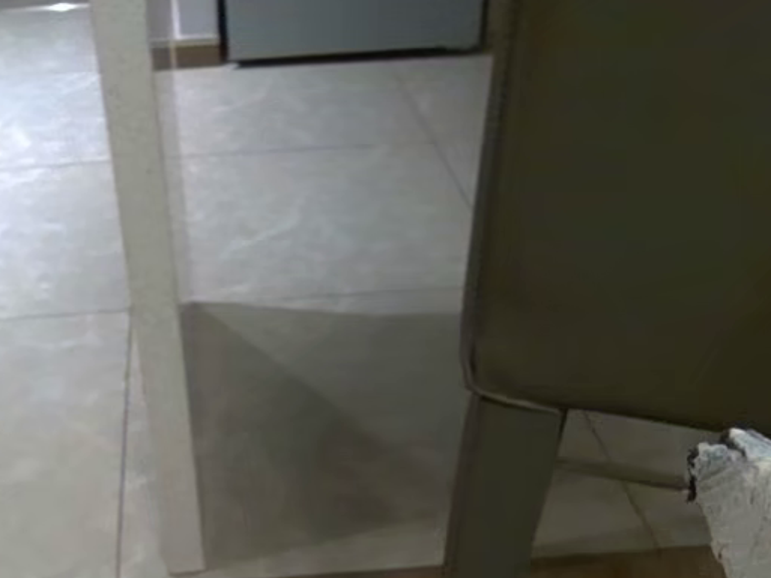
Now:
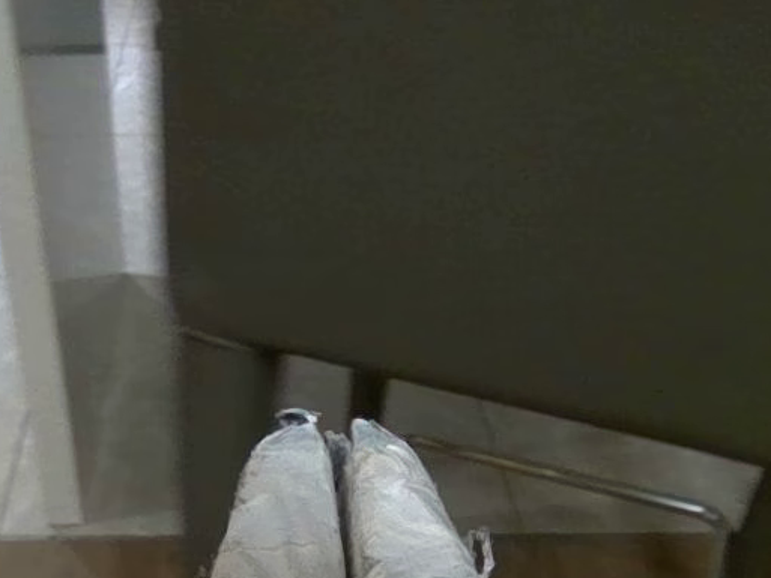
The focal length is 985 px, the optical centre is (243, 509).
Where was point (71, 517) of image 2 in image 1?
[194, 563]
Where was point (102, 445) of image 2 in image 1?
[208, 484]
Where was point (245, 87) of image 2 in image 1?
[618, 136]
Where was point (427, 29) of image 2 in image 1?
out of view
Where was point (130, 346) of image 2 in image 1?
[215, 377]
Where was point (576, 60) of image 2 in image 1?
out of view
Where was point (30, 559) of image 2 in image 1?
out of view
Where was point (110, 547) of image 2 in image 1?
out of view
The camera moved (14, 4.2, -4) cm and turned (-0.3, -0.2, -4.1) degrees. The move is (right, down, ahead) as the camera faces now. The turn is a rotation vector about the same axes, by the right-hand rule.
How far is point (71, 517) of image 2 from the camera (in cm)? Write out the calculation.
In image 1: (194, 563)
Lens distortion: small
With the camera's turn undone = (194, 563) rotated by (0.3, 0.2, 4.1) degrees = (194, 554)
Shift in x = 194 - 71 = 123 px
Pixels from centre = 194 - 243 = -49 px
Depth = (focal length * move right - pixels from centre * move ahead) / shift = (985 * 14 - (-49) * (-4)) / 123 = (13790 - 196) / 123 = 13594 / 123 = 110.5 cm
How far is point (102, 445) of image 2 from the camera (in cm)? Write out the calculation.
In image 1: (208, 484)
Lens distortion: small
With the camera's turn undone = (208, 484) rotated by (0.3, 0.2, 4.1) degrees = (213, 477)
Shift in x = 213 - 102 = 111 px
Pixels from centre = 213 - 243 = -30 px
Depth = (focal length * move right - pixels from centre * move ahead) / shift = (985 * 14 - (-30) * (-4)) / 111 = (13790 - 120) / 111 = 13670 / 111 = 123.2 cm
